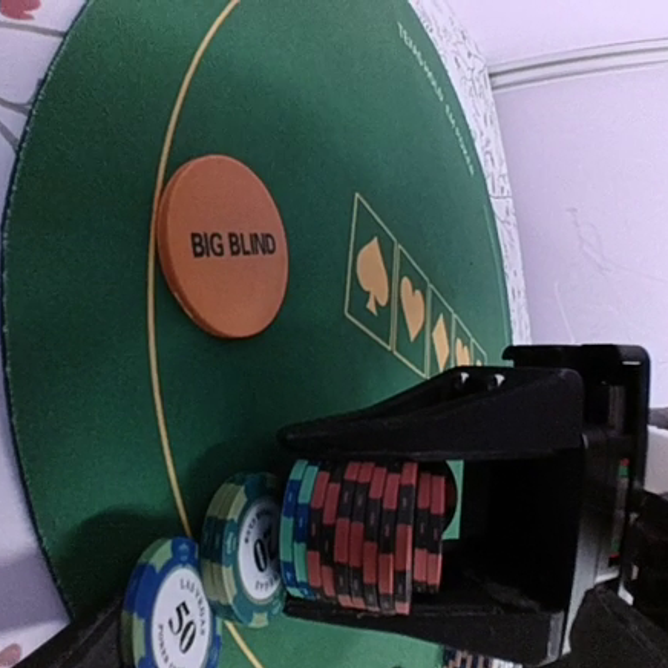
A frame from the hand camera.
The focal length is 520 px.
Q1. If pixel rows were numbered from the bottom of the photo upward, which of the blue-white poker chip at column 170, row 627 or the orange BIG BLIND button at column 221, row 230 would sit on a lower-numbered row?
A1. the blue-white poker chip

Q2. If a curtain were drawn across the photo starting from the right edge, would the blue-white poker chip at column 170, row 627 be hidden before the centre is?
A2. no

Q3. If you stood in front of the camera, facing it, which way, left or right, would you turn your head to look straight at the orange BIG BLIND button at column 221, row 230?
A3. right

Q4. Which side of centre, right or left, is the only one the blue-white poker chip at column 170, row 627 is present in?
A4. left

